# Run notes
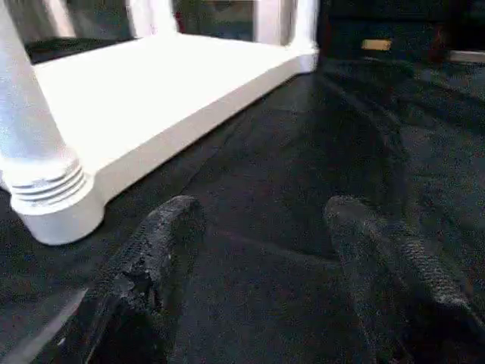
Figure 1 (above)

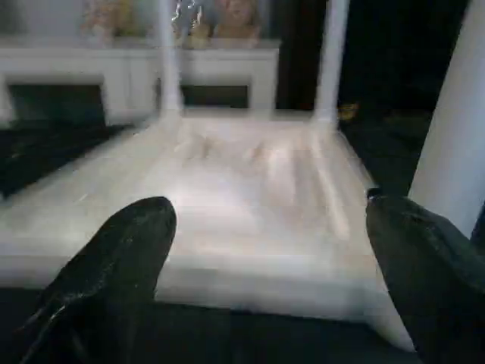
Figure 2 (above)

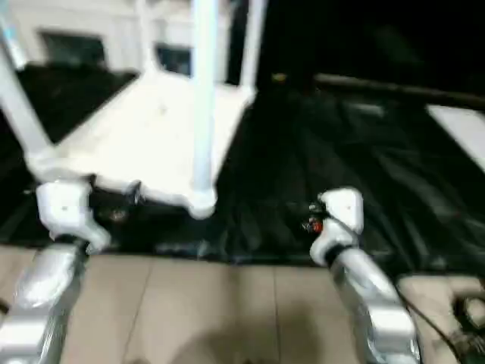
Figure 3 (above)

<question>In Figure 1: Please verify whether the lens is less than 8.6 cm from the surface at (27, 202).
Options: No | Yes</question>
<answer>No</answer>
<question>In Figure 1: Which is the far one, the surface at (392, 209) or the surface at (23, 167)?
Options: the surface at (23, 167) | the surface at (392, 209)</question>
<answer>the surface at (392, 209)</answer>
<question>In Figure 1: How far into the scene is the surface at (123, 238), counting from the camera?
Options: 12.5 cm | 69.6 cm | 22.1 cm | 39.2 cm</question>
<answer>22.1 cm</answer>
